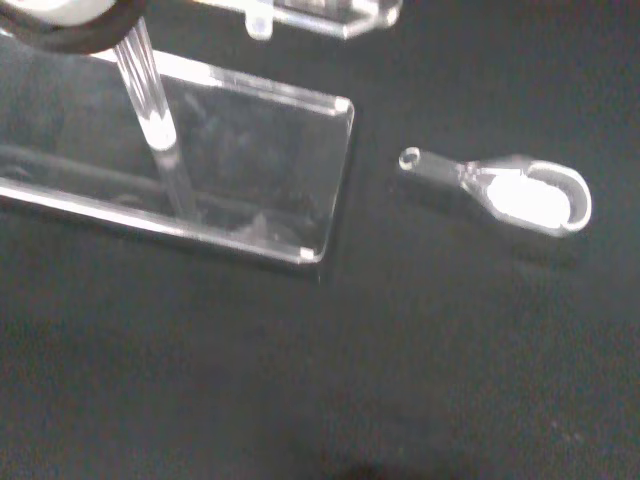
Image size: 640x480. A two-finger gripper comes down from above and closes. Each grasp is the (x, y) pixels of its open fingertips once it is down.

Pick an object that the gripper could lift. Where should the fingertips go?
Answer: [[510, 221], [540, 150]]

